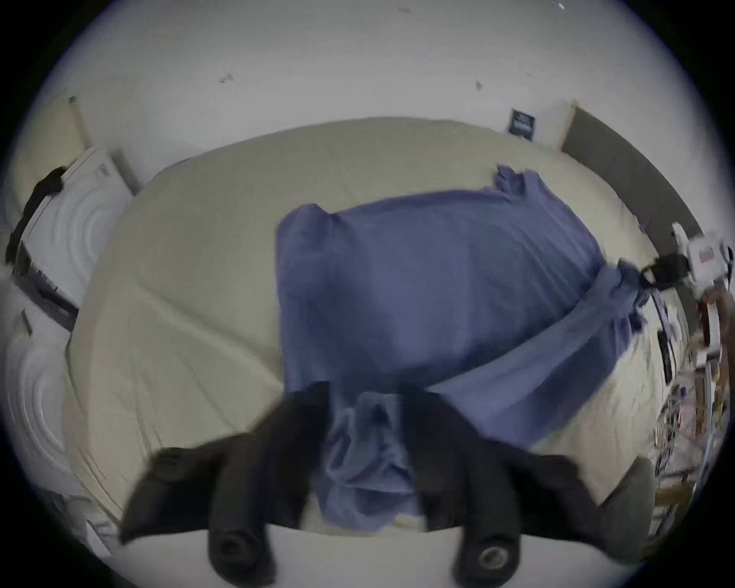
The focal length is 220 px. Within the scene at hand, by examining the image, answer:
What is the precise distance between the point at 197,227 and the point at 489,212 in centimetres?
50.6

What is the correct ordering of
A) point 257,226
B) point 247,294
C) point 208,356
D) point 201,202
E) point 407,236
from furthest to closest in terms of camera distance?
point 201,202 > point 257,226 > point 407,236 > point 247,294 > point 208,356

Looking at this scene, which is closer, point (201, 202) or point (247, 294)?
point (247, 294)

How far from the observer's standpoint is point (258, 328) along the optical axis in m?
0.22

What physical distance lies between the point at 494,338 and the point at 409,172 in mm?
340

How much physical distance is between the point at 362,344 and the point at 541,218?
1.266 feet

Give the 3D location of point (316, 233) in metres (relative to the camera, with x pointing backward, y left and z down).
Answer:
(-0.251, 0.063, -0.074)

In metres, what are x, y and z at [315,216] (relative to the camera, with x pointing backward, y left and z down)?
(-0.259, 0.066, -0.099)

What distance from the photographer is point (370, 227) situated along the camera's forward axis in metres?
0.27

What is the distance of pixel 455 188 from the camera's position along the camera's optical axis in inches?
13.78

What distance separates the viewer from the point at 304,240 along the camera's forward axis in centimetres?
24.2

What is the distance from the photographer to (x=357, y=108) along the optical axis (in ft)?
2.02

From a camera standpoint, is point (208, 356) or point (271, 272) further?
point (271, 272)

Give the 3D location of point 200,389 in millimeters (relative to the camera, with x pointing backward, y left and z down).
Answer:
(-178, 185, 104)

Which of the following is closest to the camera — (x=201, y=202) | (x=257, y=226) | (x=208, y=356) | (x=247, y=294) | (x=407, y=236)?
(x=208, y=356)

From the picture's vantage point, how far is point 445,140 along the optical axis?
1.617ft

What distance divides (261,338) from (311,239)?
0.415ft

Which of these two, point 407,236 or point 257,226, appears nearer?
point 407,236

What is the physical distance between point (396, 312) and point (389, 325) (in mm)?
17

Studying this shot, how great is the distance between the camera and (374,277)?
234 millimetres

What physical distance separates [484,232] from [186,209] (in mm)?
578

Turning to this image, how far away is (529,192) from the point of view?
0.33m

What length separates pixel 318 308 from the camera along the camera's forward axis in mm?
214
